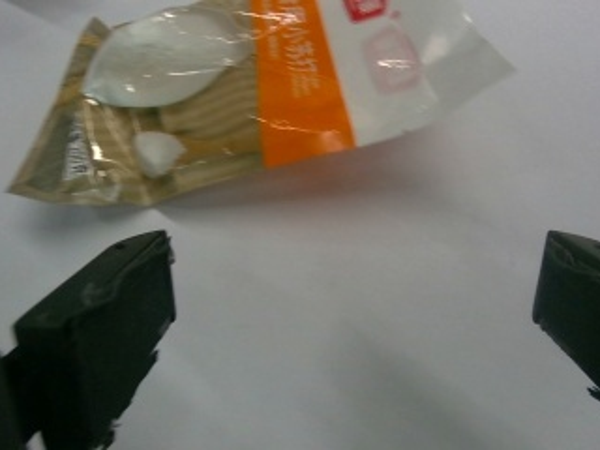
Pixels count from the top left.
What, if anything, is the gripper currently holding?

Nothing at all

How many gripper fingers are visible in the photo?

Two gripper fingers are visible.

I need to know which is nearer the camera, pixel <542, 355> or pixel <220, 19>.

Pixel <542, 355>.

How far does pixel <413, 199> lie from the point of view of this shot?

About 185 mm.

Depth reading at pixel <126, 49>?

About 199 mm.

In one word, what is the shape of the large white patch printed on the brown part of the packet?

Oval

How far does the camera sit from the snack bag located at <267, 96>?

About 173 mm.

